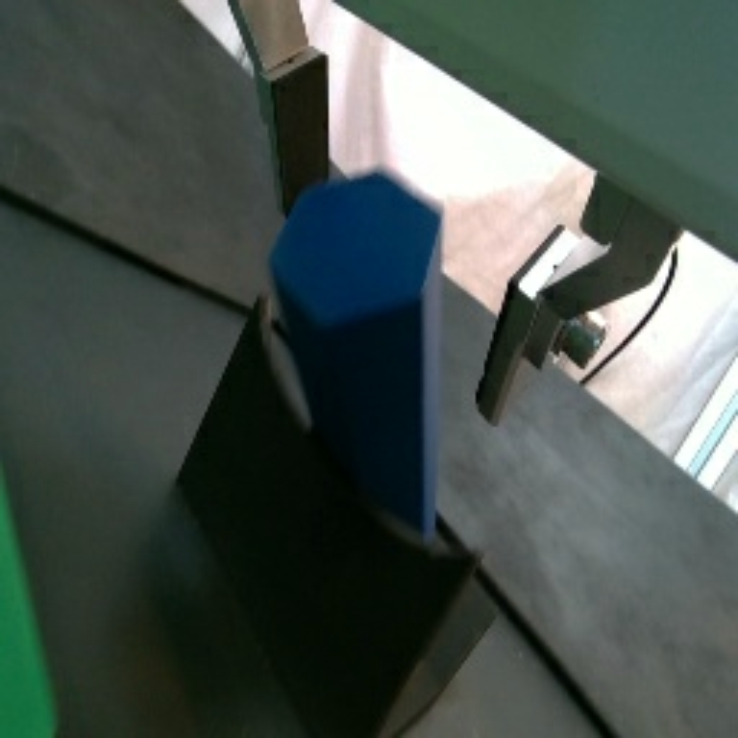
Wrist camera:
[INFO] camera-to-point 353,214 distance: 131 mm.
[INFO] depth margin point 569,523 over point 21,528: 230 mm.
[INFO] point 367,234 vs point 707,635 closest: Point 367,234.
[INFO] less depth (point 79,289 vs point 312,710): Point 312,710.
